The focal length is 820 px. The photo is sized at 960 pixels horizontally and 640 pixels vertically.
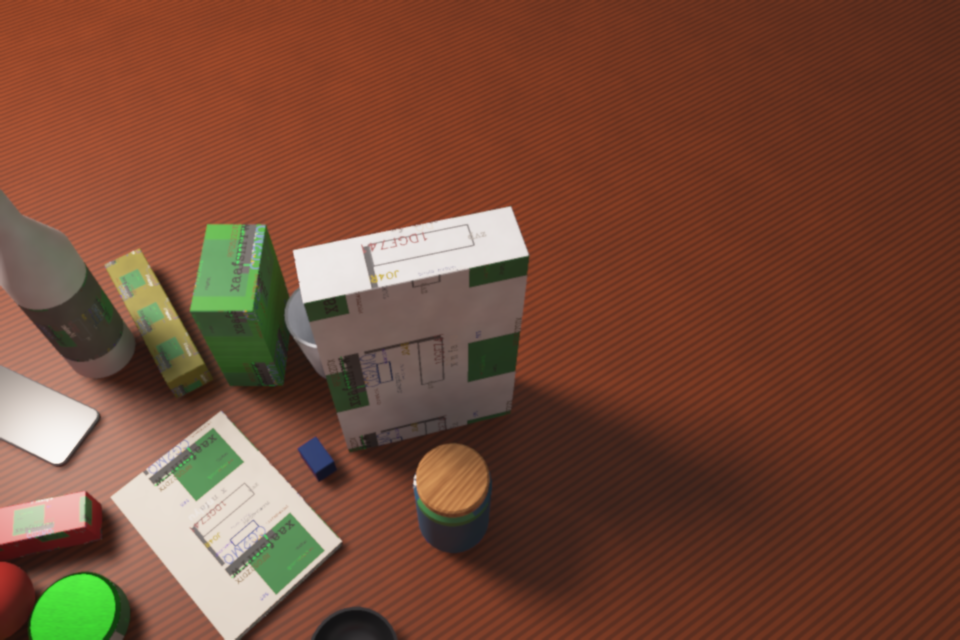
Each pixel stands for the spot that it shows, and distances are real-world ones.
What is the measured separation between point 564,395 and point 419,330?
281 millimetres

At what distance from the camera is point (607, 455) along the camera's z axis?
91.2 cm

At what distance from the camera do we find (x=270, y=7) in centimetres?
129.0

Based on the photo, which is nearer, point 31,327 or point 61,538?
point 61,538

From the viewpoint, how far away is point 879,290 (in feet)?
3.394

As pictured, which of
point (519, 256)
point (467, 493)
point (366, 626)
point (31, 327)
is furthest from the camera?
point (31, 327)

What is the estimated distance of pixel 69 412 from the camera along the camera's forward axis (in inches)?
36.12

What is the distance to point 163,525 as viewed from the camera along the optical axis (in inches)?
33.49

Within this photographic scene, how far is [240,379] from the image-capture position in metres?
0.933

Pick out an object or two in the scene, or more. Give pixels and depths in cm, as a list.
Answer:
- block (317, 459): 87.5 cm
- box (158, 323): 94.3 cm

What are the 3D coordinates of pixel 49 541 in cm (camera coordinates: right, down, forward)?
(-43.2, 22.2, 82.5)

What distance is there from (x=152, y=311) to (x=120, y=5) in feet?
2.017

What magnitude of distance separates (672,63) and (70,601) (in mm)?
1051

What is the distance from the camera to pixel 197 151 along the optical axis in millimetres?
1132

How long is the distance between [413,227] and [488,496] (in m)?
0.266

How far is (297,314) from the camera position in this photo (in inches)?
35.78

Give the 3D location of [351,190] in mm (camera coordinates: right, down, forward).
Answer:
(-172, -174, 1102)

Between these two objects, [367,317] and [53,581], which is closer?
[367,317]
